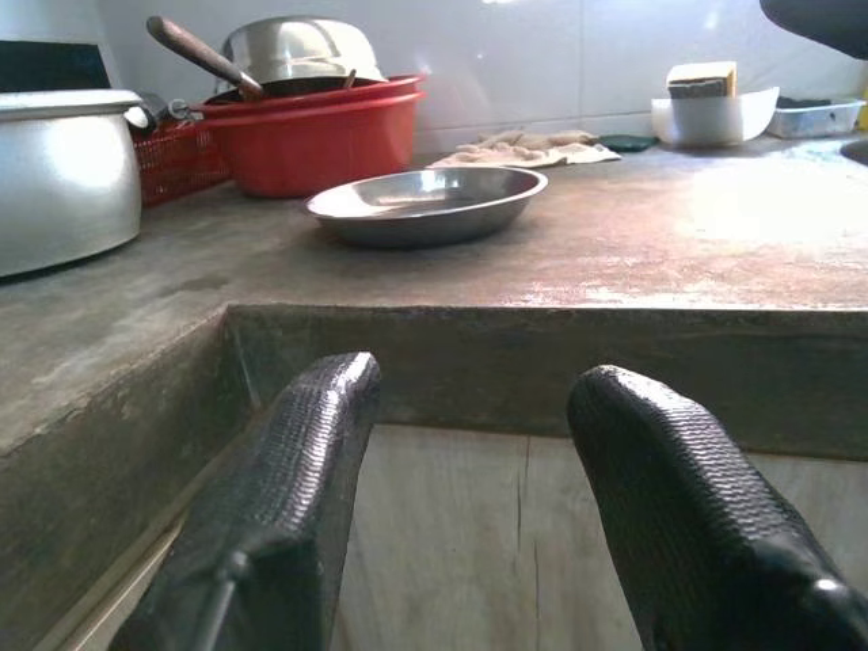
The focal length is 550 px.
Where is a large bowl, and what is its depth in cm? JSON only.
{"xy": [695, 121], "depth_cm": 62.3}
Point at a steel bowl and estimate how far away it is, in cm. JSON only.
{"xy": [281, 48], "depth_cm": 59.2}
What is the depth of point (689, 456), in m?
0.067
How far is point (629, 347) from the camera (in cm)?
26.5
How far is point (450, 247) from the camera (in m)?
0.382
